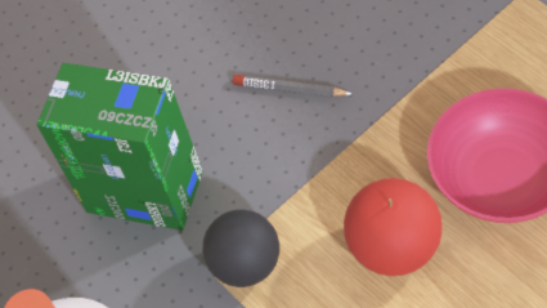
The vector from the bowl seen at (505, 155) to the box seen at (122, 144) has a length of 35cm.
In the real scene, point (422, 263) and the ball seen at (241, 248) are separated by 15cm, point to point.
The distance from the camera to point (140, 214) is 106cm.
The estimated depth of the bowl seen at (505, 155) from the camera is 105cm.
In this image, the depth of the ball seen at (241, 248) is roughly 98cm.
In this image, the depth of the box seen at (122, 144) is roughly 95cm.
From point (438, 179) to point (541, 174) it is 10cm.
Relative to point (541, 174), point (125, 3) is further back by 17cm.
